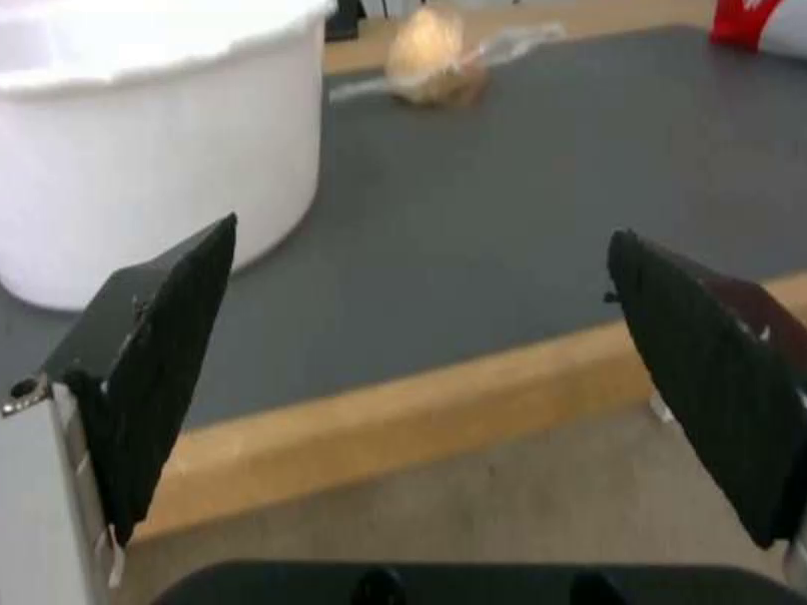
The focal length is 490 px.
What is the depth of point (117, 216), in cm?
21.0
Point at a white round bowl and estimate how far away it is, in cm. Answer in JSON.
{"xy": [88, 130], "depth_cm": 19.0}
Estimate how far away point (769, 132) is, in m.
0.349
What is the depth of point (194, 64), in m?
0.191
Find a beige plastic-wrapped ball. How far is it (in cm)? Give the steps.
Location: (429, 45)
Opposite edges: (389, 79), (463, 46)
Apparent size = sqrt((463 - 389)**2 + (79 - 46)**2) = 81 px
Real size ~ 6.8 cm
Depth = focal length * real size / apparent size = 490 * 6.8 / 81 = 41.1 cm
